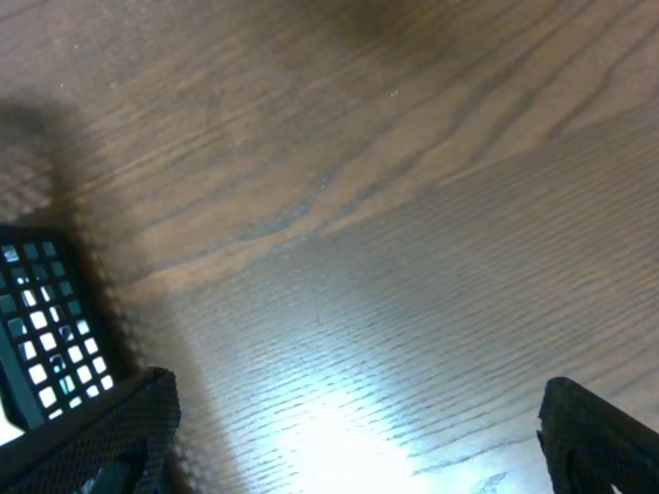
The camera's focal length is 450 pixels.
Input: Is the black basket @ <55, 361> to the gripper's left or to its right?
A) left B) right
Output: A
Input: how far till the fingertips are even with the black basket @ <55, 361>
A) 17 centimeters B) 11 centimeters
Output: B
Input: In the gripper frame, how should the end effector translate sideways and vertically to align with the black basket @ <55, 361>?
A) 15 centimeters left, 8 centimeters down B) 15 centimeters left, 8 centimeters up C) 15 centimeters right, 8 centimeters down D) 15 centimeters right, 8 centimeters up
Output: A
